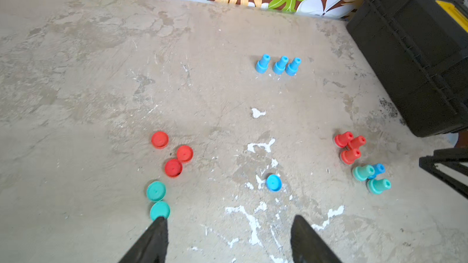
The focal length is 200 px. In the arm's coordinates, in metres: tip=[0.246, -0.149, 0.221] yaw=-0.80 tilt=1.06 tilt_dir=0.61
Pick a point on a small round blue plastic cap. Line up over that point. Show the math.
Small round blue plastic cap: pixel (274, 183)
Where the gripper would land: (188, 242)
Error right in the picture ≈ 0.133 m
Error up in the picture ≈ 0.081 m
Picture right, in the arm's axes = (cos(yaw), sin(yaw)) = (cos(-0.80), sin(-0.80)) = (0.697, -0.717)
Picture up, in the arm's axes = (-sin(yaw), cos(yaw)) = (0.717, 0.697)
Move = error right × picture right + error up × picture up = 0.133 × (0.697, -0.717) + 0.081 × (0.717, 0.697) = (0.151, -0.039) m
Goal = tip + move = (0.246, -0.149) + (0.151, -0.039) = (0.397, -0.188) m
Length of the move = √(0.151² + (-0.039)²) = 0.156 m
Already lined up (within 0.02 m)? 0.156 ≥ 0.02, so no
